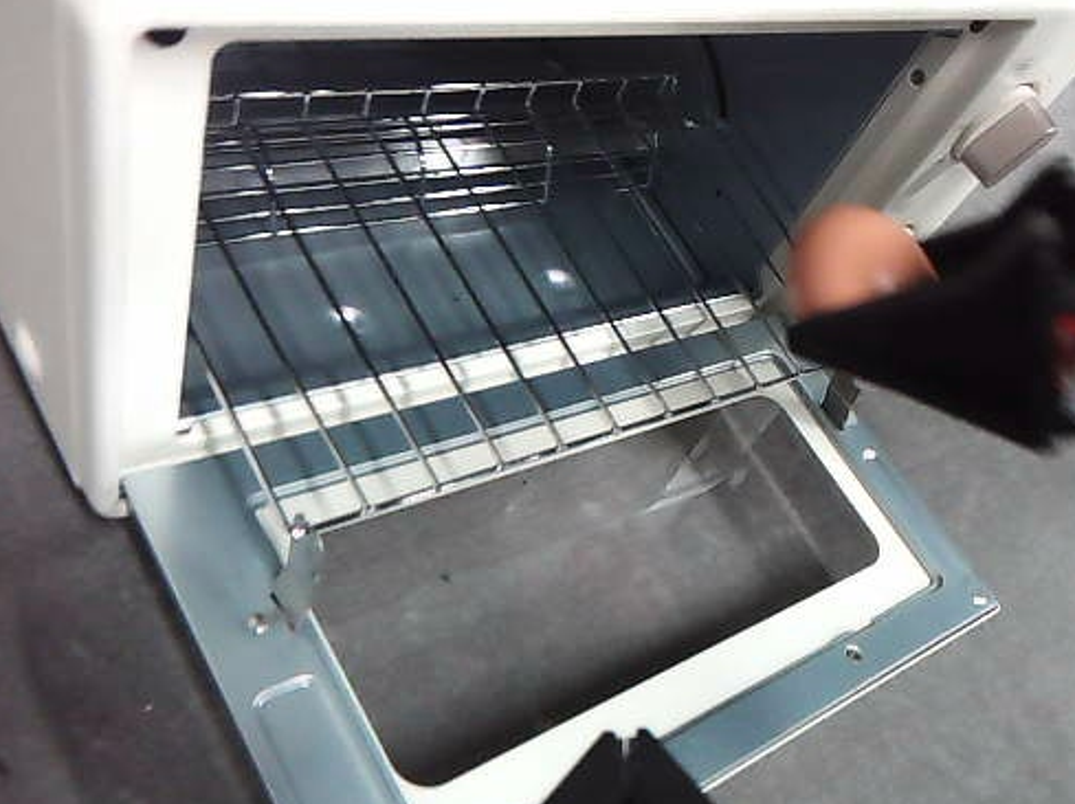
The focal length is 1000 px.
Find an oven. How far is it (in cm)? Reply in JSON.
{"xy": [388, 302], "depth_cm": 41.3}
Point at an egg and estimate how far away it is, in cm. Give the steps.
Position in the image: (854, 258)
Endpoints: (789, 272), (909, 235)
Apparent size = sqrt((909 - 789)**2 + (272 - 235)**2) = 126 px
True size ~ 4.1 cm
Depth = focal length * true size / apparent size = 1000 * 4.1 / 126 = 32.5 cm
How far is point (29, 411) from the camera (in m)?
0.34
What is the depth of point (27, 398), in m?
0.34
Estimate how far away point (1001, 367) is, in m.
0.29
